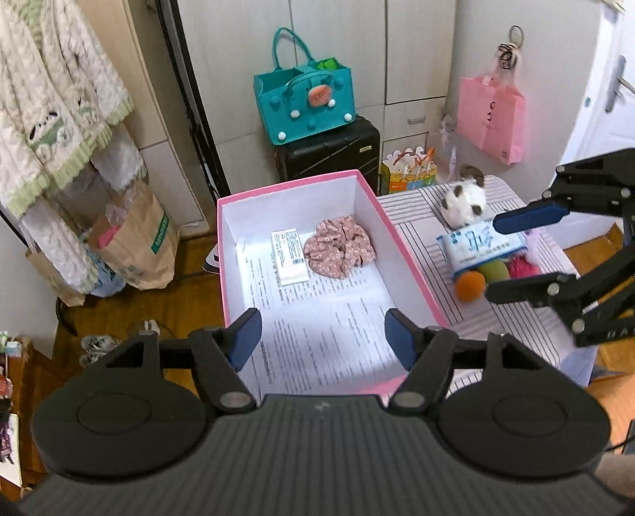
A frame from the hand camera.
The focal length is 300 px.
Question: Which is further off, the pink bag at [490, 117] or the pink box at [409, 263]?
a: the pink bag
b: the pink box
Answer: a: the pink bag

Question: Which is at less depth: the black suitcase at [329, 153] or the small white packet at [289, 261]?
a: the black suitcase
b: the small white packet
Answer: b: the small white packet

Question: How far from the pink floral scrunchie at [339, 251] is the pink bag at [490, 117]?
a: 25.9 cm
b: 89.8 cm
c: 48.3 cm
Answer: b: 89.8 cm

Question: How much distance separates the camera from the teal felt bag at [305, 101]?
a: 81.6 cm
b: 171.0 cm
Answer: a: 81.6 cm

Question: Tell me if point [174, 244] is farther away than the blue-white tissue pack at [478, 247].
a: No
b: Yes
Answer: b: Yes

